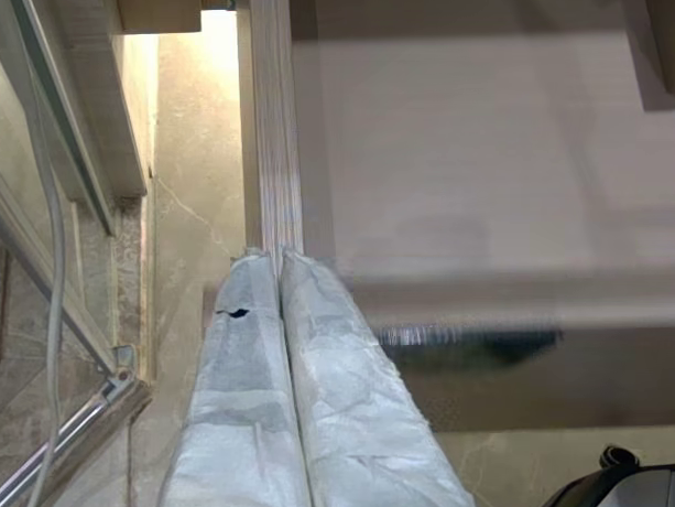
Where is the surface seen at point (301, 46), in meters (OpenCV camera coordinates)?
(-0.025, -0.129, 0.461)

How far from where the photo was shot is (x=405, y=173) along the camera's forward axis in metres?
0.45

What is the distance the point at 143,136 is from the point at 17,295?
188mm

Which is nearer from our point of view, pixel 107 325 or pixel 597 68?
pixel 597 68

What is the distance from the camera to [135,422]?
597 mm

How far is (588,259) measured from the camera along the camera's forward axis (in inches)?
17.60

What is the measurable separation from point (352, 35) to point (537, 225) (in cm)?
16.4

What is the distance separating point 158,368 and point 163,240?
0.13 meters

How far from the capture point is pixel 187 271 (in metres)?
0.66

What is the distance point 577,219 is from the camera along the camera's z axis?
17.90 inches

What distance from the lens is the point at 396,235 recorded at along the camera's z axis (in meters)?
0.43

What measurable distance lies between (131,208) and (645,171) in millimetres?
410

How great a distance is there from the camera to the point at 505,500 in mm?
633

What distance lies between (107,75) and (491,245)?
0.28 metres

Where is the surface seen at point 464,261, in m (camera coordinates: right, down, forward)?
(0.071, 0.006, 0.433)

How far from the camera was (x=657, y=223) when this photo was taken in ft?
1.51

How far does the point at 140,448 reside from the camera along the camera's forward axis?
23.20 inches

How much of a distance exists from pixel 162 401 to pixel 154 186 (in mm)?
217

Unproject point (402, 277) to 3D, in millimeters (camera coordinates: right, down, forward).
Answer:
(35, 15, 423)

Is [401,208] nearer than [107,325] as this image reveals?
Yes
